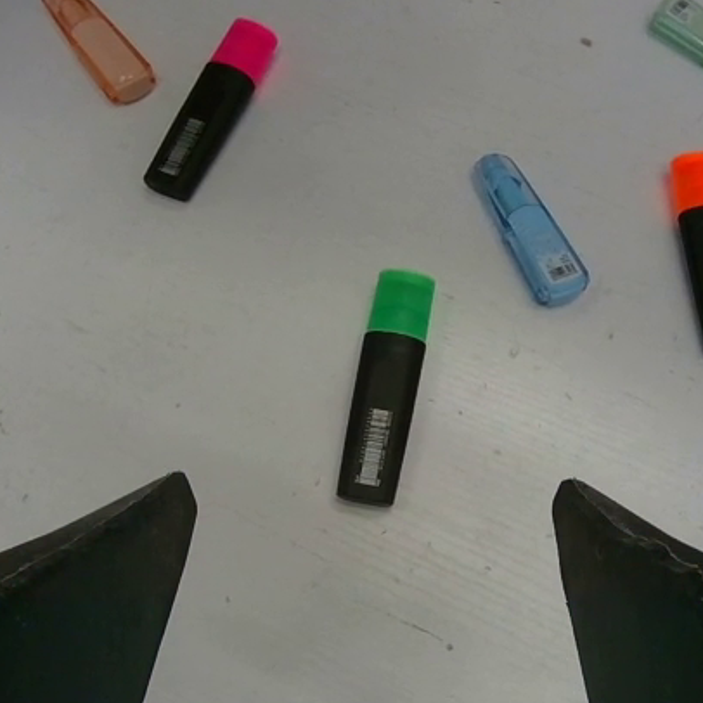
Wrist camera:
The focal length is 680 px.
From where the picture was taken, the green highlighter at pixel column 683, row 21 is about 36.6 centimeters away.
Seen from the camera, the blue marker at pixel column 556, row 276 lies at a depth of 30.9 centimeters.
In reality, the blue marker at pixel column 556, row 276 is 2.3 centimeters wide.
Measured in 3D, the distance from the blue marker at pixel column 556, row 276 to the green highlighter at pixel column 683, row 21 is 18.3 centimeters.
